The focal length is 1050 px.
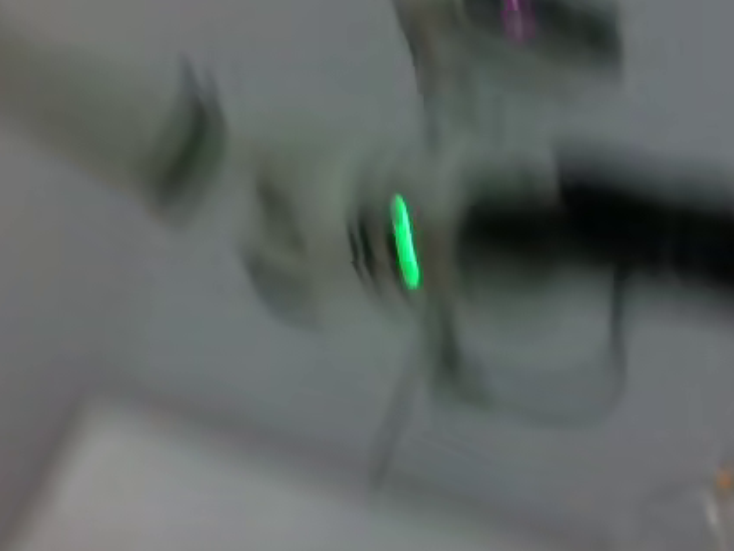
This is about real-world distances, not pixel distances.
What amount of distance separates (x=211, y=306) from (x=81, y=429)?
0.472 ft

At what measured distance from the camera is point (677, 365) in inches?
31.34

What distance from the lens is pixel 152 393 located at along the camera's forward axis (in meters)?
0.798

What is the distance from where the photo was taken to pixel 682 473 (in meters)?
0.828

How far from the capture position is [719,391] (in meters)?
0.803

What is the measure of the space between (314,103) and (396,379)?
0.219 m

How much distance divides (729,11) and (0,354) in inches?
22.38

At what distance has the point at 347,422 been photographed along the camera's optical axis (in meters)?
0.808

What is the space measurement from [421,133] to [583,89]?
0.376ft

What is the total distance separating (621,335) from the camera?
0.794m

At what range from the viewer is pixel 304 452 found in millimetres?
817

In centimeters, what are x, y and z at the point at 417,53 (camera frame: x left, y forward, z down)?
(-3.4, 70.1, -14.7)

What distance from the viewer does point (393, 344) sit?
791 millimetres

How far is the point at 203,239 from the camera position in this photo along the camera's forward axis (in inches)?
29.96

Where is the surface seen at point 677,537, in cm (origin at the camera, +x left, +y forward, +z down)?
(-25.1, 85.3, 21.2)

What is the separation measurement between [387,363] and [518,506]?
165 mm

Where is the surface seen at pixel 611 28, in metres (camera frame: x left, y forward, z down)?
(-0.163, 0.711, -0.165)

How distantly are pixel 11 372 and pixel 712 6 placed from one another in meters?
0.560
